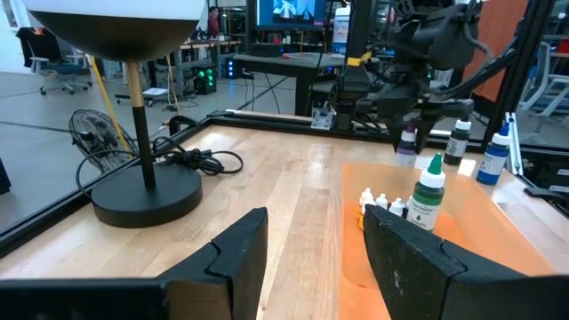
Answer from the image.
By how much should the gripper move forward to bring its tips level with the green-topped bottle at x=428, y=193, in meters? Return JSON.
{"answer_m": 0.19}
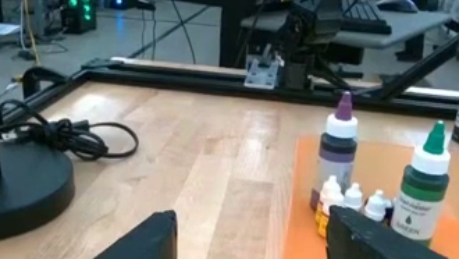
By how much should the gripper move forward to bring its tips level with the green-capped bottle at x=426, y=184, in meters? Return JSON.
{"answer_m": 0.22}
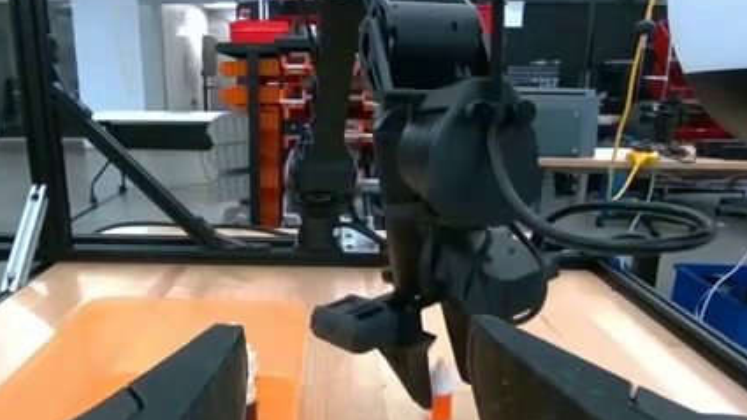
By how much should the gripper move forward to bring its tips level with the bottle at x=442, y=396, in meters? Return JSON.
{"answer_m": 0.26}
